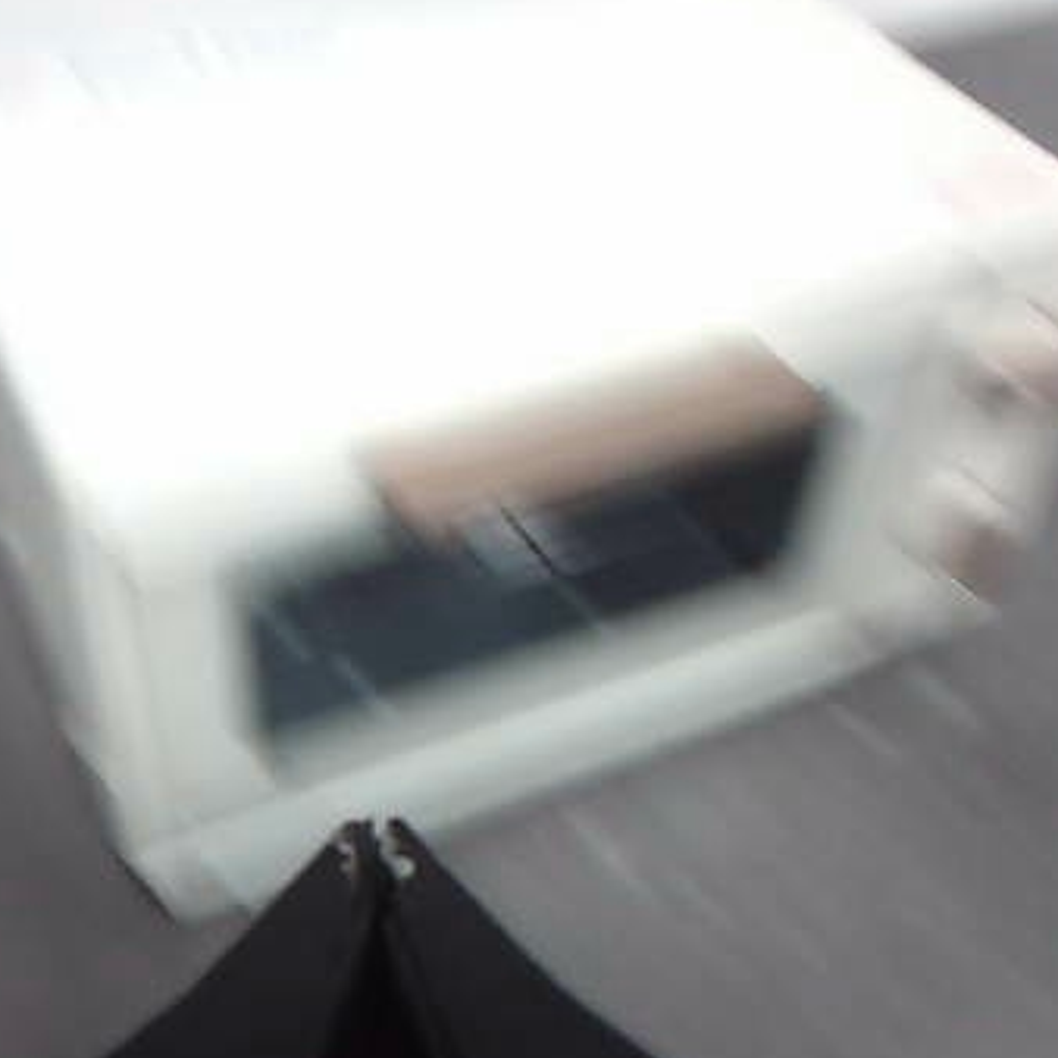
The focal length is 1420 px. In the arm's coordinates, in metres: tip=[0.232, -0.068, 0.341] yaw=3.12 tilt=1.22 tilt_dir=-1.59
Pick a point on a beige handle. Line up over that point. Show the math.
Beige handle: at (680, 414)
Where the gripper would land: below the image
Gap right in the image ~ 0.085 m
Gap up in the image ~ 0.268 m
Image right, in the arm's axes = (cos(yaw), sin(yaw)) = (cos(3.12), sin(3.12)) = (-1.000, 0.022)
Image up, in the arm's axes = (-sin(yaw), cos(yaw)) = (-0.022, -1.000)
Move = gap right * image right + gap up * image up = 0.085 * (-1.000, 0.022) + 0.268 * (-0.022, -1.000) = (-0.091, -0.266) m
New position = tip + move = (0.232, -0.068) + (-0.091, -0.266) = (0.141, -0.334) m
Distance to move = sqrt((-0.091)**2 + (-0.266)**2) = 0.281 m
Lined up before moving (within 0.02 m)? 0.281 >= 0.02, so no
